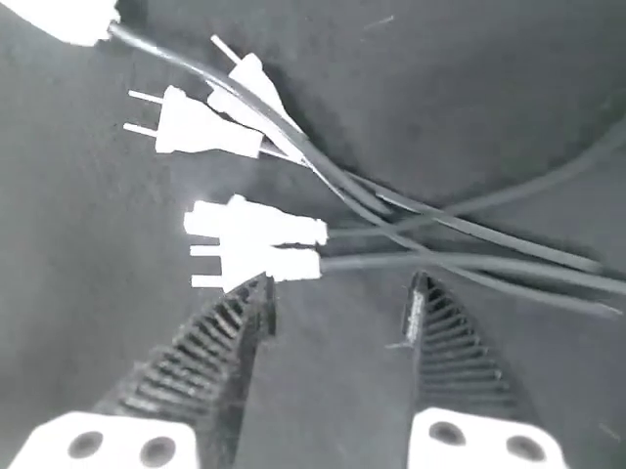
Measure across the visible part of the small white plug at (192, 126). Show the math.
Real size ≈ 2.1 cm
Edges: (192, 152), (194, 100)
Size in pixels = √((194 - 192)² + (152 - 100)²) = 52 px
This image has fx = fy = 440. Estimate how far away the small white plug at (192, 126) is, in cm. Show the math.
Depth = focal length × real size / size in pixels = 440 × 2.1 / 52 = 17.8 cm
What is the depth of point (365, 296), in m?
0.178
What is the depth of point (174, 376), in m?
0.090
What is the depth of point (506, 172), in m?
0.157
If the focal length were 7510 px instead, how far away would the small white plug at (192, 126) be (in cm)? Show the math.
Depth = focal length × real size / size in pixels = 7510 × 2.1 / 52 = 303.3 cm
